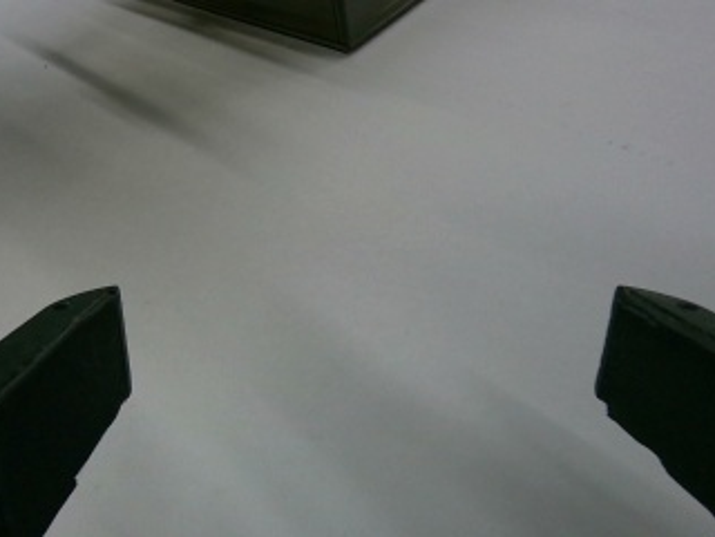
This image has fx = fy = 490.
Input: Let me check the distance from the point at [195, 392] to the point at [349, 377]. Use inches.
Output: 1.8
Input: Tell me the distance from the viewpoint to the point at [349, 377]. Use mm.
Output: 137
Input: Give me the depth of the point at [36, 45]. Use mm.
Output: 311
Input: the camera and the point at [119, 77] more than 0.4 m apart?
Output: No
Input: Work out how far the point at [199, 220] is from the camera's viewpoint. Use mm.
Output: 184
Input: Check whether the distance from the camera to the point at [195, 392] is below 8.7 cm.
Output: No
